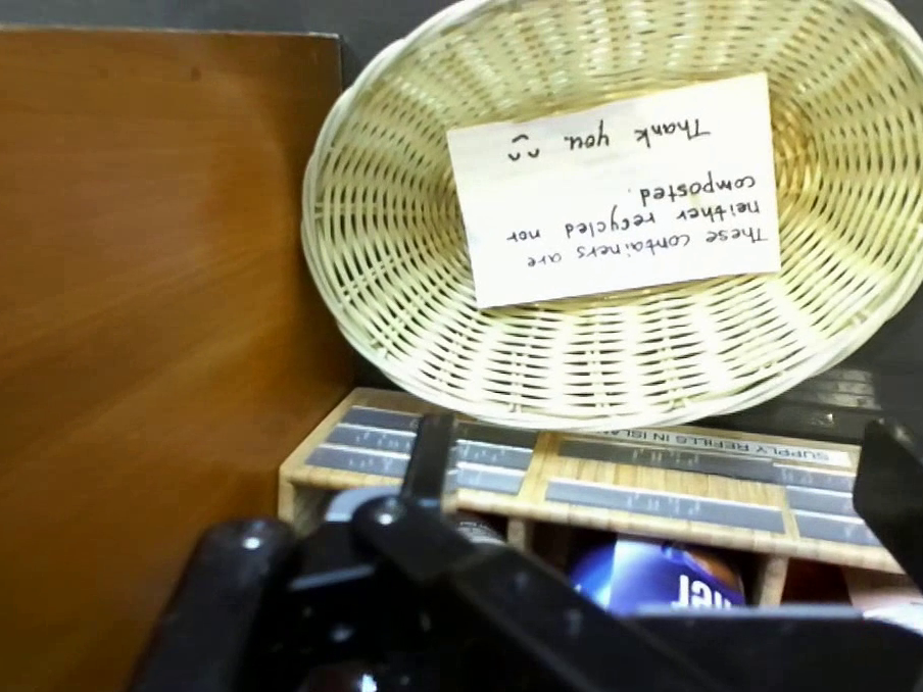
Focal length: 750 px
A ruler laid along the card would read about 12.6 cm.
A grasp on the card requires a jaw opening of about 7.5 cm.
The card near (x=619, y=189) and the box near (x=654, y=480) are 11.9 cm apart.
